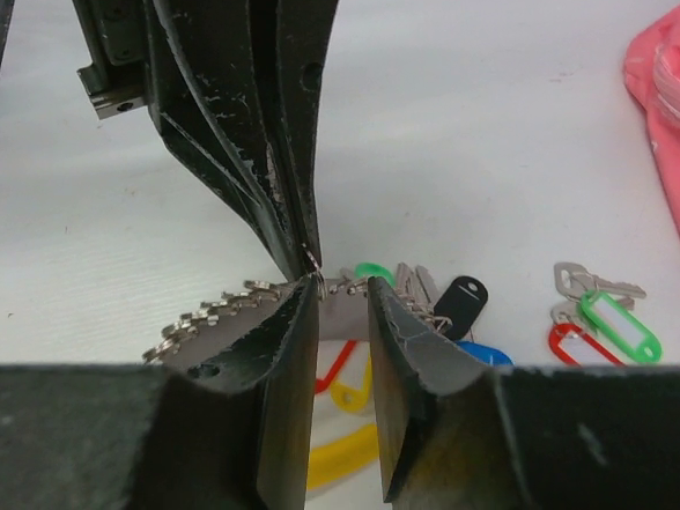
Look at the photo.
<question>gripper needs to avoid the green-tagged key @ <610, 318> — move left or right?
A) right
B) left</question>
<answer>B</answer>
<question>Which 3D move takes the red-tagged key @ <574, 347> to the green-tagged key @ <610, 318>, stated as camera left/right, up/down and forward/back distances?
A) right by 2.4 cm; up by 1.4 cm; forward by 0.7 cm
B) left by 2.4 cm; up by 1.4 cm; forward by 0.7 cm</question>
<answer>A</answer>
